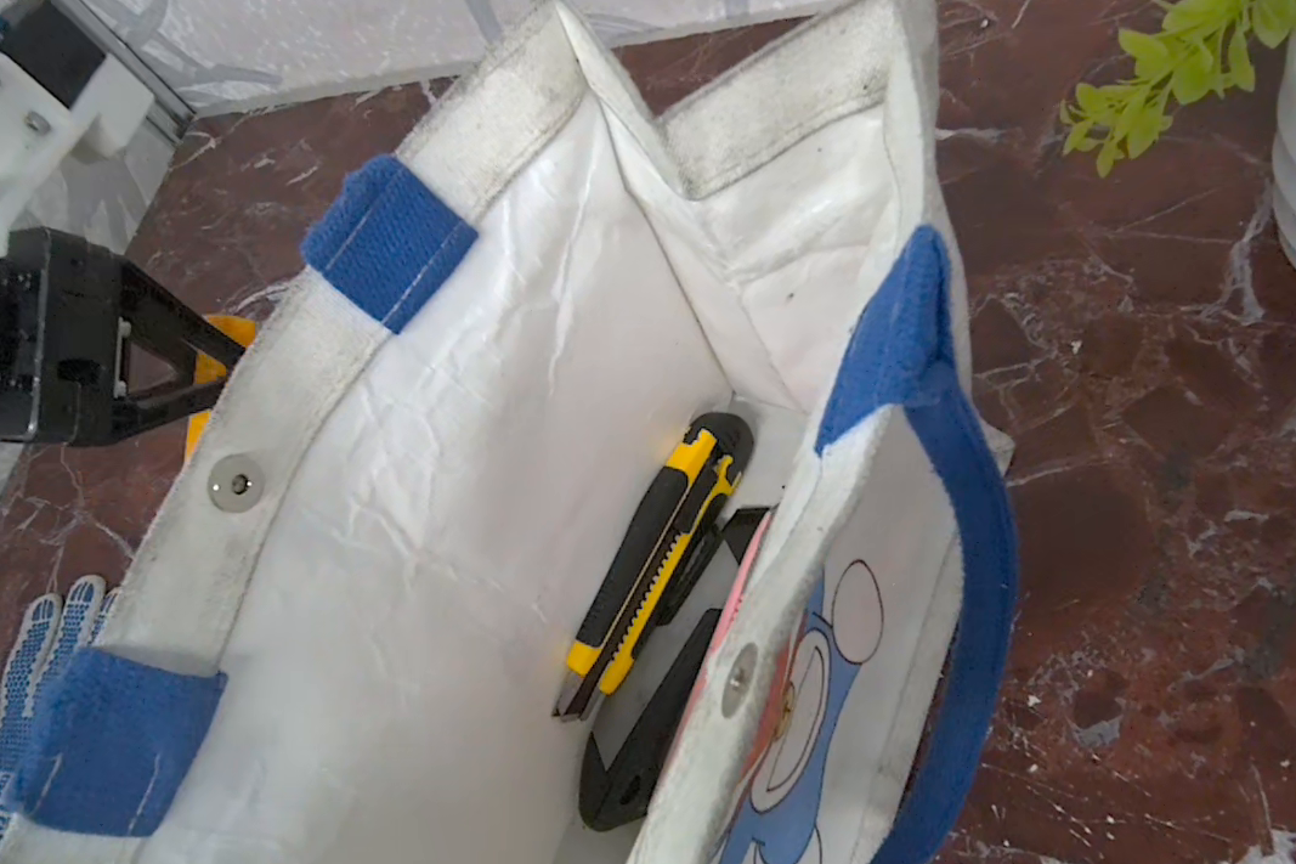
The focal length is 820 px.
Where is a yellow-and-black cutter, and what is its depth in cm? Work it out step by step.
Location: (696, 479)
Edges: (564, 717), (732, 415)
Size in pixels = √((732 - 564)² + (717 - 415)²) = 346 px
Actual size ≈ 15.5 cm
Distance from the camera = focal length × actual size / size in pixels = 820 × 15.5 / 346 = 36.7 cm
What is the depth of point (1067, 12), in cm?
46.9
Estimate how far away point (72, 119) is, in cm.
29.2
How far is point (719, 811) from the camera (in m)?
0.138
